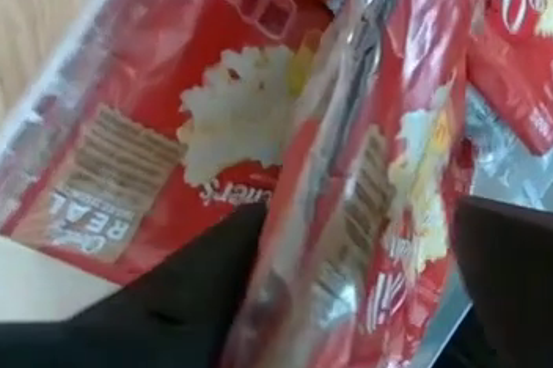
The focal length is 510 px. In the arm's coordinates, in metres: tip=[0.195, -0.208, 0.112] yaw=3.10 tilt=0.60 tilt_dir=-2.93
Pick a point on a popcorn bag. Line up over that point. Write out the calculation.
Popcorn bag: pixel (354, 208)
Where the gripper would land: (359, 223)
Error right in the picture ≈ -0.006 m
Error up in the picture ≈ 0.007 m
Picture right, in the arm's axes = (cos(yaw), sin(yaw)) = (cos(3.10), sin(3.10)) = (-0.999, 0.042)
Picture up, in the arm's axes = (-sin(yaw), cos(yaw)) = (-0.042, -0.999)
Move = error right × picture right + error up × picture up = -0.006 × (-0.999, 0.042) + 0.007 × (-0.042, -0.999) = (0.006, -0.007) m
New position = tip + move = (0.195, -0.208) + (0.006, -0.007) = (0.201, -0.215) m
Length of the move = √(0.006² + (-0.007)²) = 0.009 m
Lined up already (within 0.02 m)? 0.009 < 0.02, so yes
